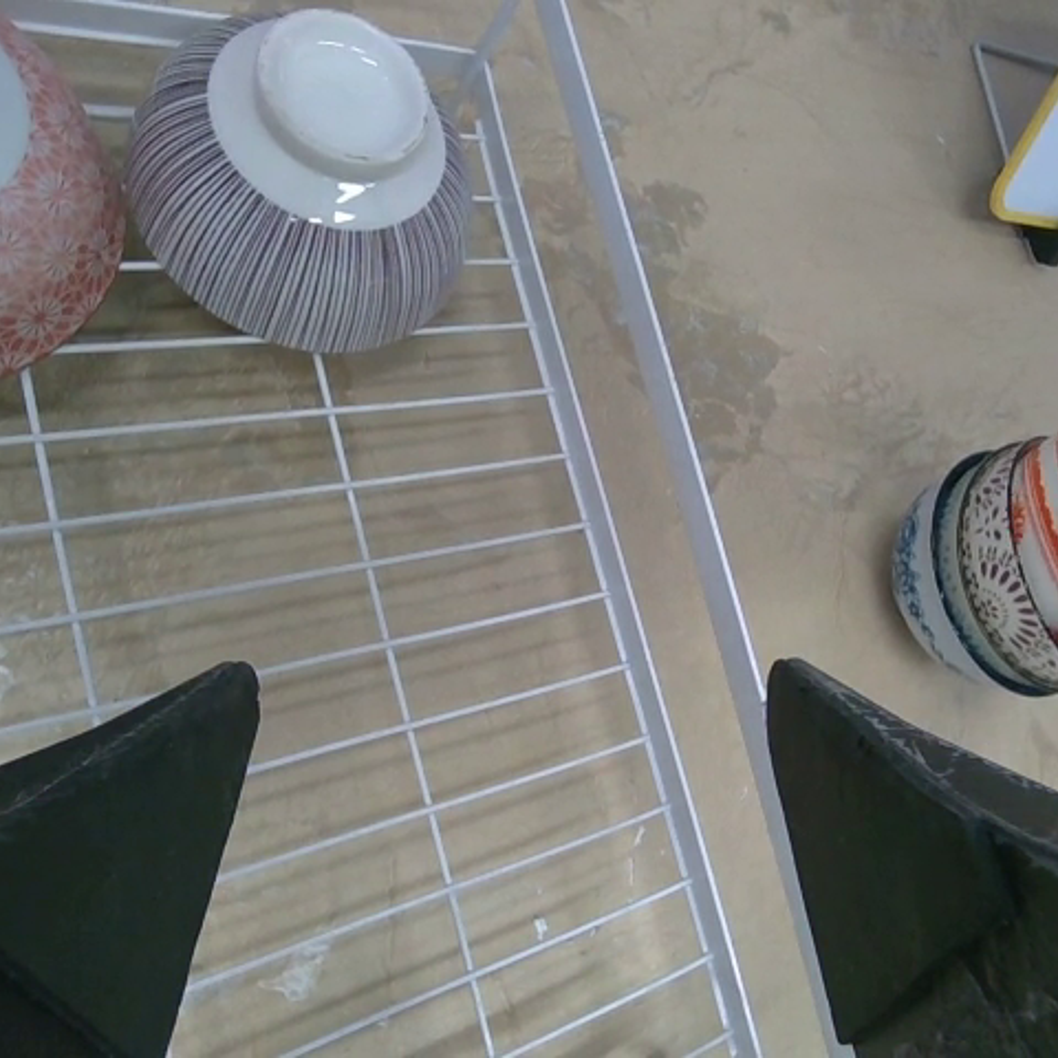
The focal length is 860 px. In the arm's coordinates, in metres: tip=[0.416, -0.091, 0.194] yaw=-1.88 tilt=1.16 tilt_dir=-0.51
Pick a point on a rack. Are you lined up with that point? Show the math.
Rack: at (9, 501)
Spot straight below the gripper: (316, 732)
Offset right in the image ≈ -0.104 m
Offset up in the image ≈ 0.069 m
Image right, in the arm's axes = (cos(yaw), sin(yaw)) = (cos(-1.88), sin(-1.88)) = (-0.304, -0.953)
Image up, in the arm's axes = (-sin(yaw), cos(yaw)) = (0.953, -0.304)
Move = offset right × image right + offset up × image up = -0.104 × (-0.304, -0.953) + 0.069 × (0.953, -0.304) = (0.097, 0.078) m
Target = tip + move = (0.416, -0.091) + (0.097, 0.078) = (0.513, -0.013) m
Length of the move = √(0.097² + 0.078²) = 0.124 m
Lined up (within 0.02 m)? 0.124 ≥ 0.02, so no
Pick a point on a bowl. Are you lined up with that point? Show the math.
Bowl: at (298, 170)
Spot straight below the gripper: (316, 732)
Offset right in the image ≈ -0.036 m
Offset up in the image ≈ 0.147 m
Image right, in the arm's axes = (cos(yaw), sin(yaw)) = (cos(-1.88), sin(-1.88)) = (-0.304, -0.953)
Image up, in the arm's axes = (-sin(yaw), cos(yaw)) = (0.953, -0.304)
Move = offset right × image right + offset up × image up = -0.036 × (-0.304, -0.953) + 0.147 × (0.953, -0.304) = (0.151, -0.010) m
Target = tip + move = (0.416, -0.091) + (0.151, -0.010) = (0.567, -0.101) m
Length of the move = √(0.151² + (-0.010)²) = 0.151 m
Lined up (within 0.02 m)? 0.151 ≥ 0.02, so no
